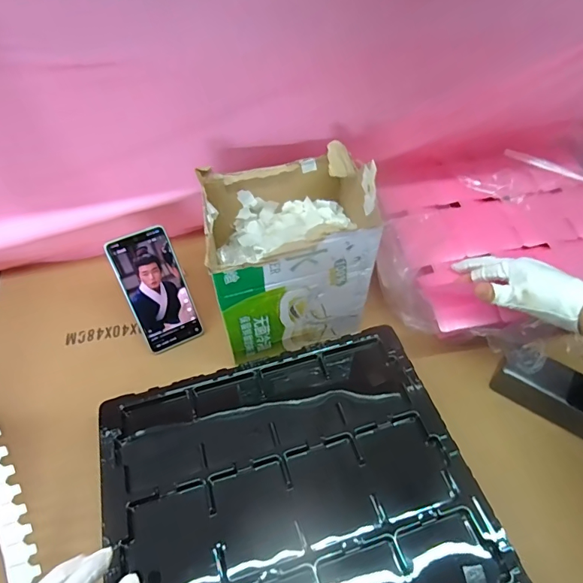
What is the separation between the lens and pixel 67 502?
19.52 inches

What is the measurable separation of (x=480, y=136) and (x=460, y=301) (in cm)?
36.1

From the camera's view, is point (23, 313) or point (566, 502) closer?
point (566, 502)

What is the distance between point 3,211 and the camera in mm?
579

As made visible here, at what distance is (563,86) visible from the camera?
72.7 cm

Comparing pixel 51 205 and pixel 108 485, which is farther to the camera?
pixel 51 205

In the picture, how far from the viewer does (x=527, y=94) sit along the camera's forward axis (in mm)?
732

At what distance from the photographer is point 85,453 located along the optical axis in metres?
0.533

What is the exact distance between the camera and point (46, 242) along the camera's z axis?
0.634 metres

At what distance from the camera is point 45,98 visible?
49.7 centimetres

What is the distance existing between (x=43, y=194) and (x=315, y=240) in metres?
0.399

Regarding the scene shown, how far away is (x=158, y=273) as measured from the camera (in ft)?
1.876

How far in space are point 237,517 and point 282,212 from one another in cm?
37.5

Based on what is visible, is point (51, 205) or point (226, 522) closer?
point (226, 522)

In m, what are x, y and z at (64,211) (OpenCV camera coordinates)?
(-0.324, -0.114, 0.606)

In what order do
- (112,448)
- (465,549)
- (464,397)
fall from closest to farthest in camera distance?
(465,549), (112,448), (464,397)

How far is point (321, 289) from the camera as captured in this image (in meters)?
0.505

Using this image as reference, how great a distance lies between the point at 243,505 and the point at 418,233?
0.426 meters

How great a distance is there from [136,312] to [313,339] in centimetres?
24.5

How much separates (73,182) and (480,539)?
644 mm

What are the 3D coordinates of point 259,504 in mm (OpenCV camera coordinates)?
(-37, 250, 498)

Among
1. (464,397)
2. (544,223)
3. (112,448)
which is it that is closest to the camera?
(112,448)

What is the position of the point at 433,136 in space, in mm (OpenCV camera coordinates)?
(238, -260, 710)
